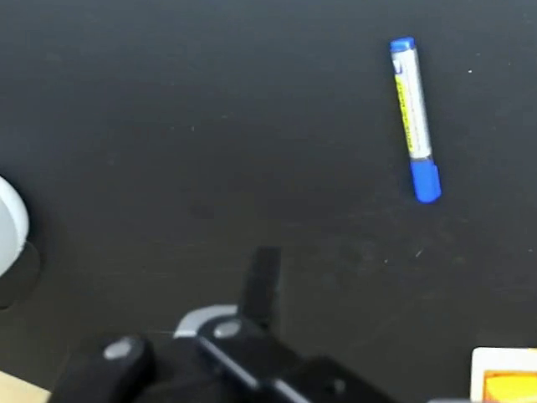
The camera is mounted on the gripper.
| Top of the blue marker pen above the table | 0.018 m |
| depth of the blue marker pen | 0.477 m |
